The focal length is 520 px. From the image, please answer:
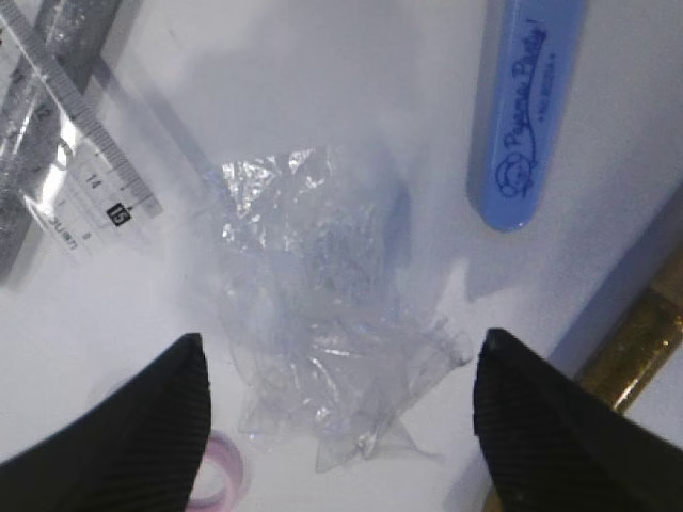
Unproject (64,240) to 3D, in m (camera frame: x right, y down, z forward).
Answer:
(-0.073, 0.001, 0.138)

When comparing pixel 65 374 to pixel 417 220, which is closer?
pixel 417 220

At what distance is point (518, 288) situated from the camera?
0.150 meters

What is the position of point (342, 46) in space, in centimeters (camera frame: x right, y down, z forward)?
(0.0, -4.9, 13.5)

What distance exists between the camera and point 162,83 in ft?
0.461

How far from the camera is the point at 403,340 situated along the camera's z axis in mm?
157

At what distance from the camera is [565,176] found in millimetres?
140

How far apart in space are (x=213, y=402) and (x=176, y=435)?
7.0cm

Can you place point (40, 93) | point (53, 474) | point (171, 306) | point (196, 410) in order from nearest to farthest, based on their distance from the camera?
point (53, 474)
point (196, 410)
point (40, 93)
point (171, 306)

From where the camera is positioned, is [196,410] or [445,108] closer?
[196,410]

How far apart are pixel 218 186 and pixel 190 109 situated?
0.022m

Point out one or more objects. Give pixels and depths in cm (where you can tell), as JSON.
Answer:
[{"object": "pink scissors", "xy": [219, 481], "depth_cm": 17.5}, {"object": "blue scissors handle", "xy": [523, 107], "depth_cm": 13.0}, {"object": "clear ruler", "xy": [91, 160]}, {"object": "grey glitter glue stick", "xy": [81, 45], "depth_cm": 13.1}, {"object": "gold glue stick", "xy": [630, 341], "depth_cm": 14.3}]

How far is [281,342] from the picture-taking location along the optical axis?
15.9 centimetres

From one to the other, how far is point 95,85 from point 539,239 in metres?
0.127

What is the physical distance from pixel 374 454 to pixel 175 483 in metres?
0.084

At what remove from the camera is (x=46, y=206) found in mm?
137

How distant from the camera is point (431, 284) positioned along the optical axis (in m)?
0.151

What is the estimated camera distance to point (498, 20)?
0.130 metres
